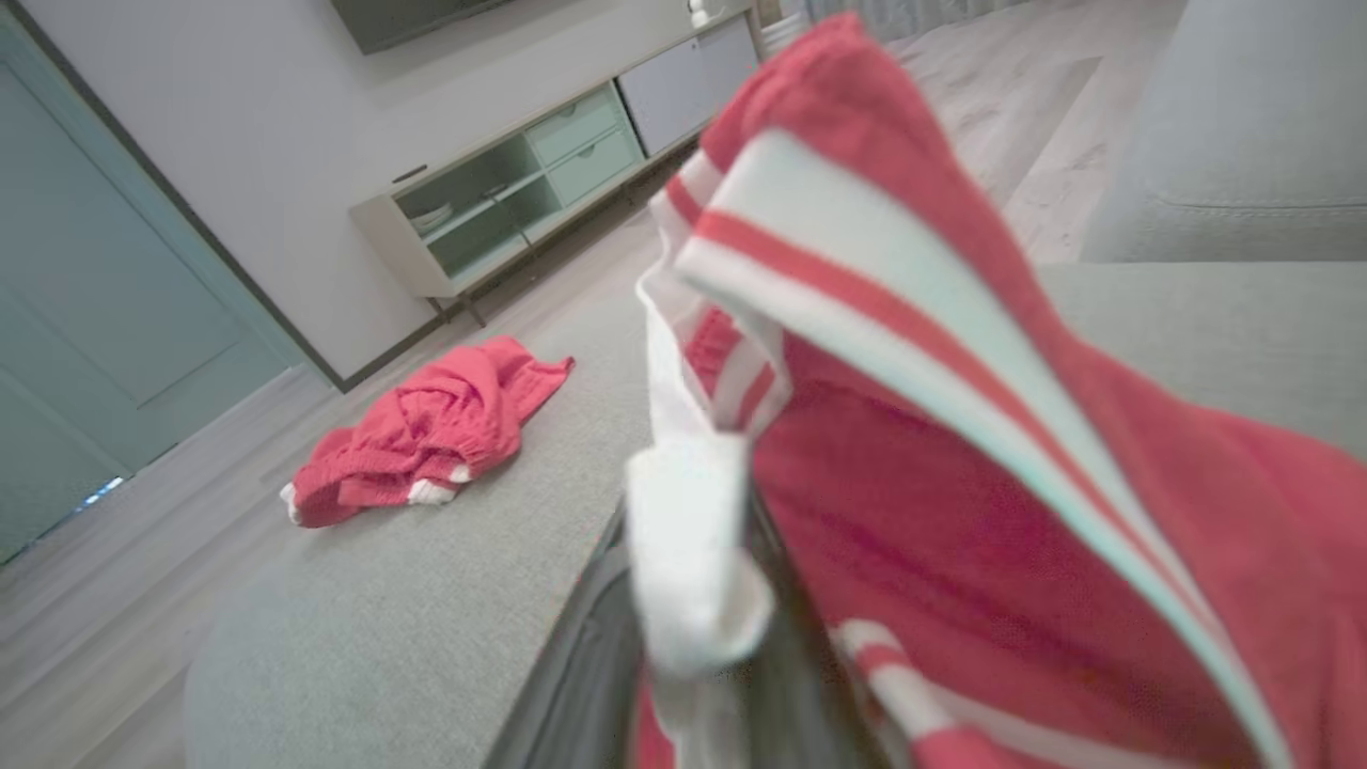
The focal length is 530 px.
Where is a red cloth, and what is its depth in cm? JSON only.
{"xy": [439, 430], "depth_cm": 32.6}
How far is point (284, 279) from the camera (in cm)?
171.4
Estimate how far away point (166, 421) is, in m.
2.265
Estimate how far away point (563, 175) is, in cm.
195.9
